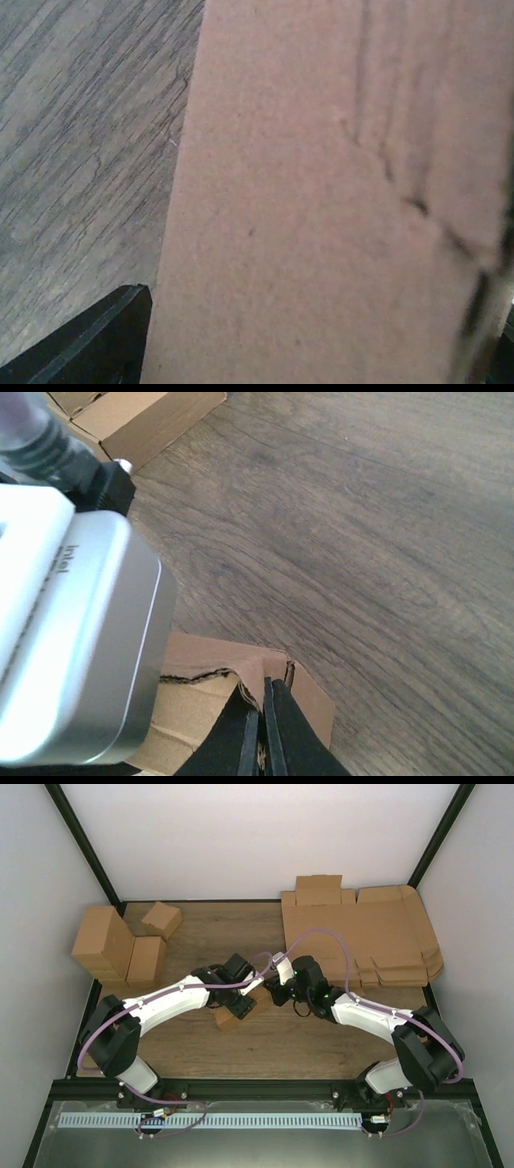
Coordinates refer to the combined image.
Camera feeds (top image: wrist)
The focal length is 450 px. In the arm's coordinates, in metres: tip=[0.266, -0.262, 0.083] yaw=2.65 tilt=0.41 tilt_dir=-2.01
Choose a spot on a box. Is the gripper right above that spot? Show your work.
Box: at (330, 154)
Spot straight below the gripper: (301, 309)
Error right in the picture ≈ 0.005 m
Error up in the picture ≈ 0.035 m
Picture right, in the arm's axes = (cos(yaw), sin(yaw)) = (cos(2.65), sin(2.65)) = (-0.882, 0.472)
Picture up, in the arm's axes = (-sin(yaw), cos(yaw)) = (-0.472, -0.882)
Move = error right · picture right + error up · picture up = 0.005 · (-0.882, 0.472) + 0.035 · (-0.472, -0.882) = (-0.021, -0.029) m
Goal = tip + move = (0.266, -0.262) + (-0.021, -0.029) = (0.245, -0.291) m
Length of the move = √((-0.021)² + (-0.029)²) = 0.036 m
Lined up (within 0.02 m)? 0.036 ≥ 0.02, so no
